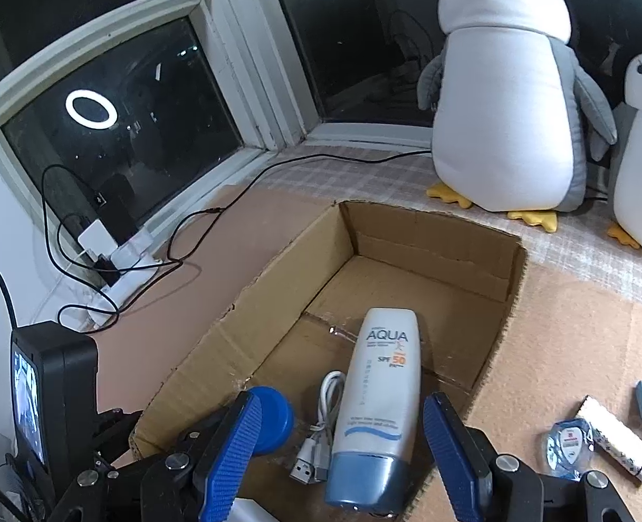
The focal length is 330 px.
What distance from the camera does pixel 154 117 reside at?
46.4cm

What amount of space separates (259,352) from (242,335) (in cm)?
2.5

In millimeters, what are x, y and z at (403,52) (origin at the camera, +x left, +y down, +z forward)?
(-112, -310, 395)

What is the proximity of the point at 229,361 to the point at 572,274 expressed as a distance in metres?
0.301

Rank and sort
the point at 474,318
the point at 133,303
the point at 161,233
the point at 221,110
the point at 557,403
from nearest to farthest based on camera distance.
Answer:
the point at 557,403 → the point at 474,318 → the point at 133,303 → the point at 161,233 → the point at 221,110

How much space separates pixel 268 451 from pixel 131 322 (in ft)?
0.911

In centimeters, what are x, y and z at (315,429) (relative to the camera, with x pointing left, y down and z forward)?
(0.4, 10.4, 18.4)

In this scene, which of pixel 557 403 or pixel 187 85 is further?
pixel 187 85

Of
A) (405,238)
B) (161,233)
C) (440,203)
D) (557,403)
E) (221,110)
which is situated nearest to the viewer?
(557,403)

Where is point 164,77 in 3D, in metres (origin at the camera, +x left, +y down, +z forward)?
(0.268, -0.324, 0.449)

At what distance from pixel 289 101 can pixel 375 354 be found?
20.01 inches

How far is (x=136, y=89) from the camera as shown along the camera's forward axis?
42.1cm

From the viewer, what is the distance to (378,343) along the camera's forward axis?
0.204 m

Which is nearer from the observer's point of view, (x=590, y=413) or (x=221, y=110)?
(x=590, y=413)

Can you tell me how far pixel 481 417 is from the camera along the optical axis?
0.570 ft

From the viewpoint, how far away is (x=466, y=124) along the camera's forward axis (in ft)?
0.902

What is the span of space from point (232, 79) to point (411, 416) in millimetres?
583

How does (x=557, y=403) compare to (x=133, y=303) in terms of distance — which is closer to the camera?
(x=557, y=403)

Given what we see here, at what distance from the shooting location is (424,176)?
15.82 inches

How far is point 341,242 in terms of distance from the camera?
297mm

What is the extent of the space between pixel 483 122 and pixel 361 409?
0.868 ft

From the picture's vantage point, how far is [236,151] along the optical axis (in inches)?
23.78

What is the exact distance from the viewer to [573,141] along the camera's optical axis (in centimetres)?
22.4
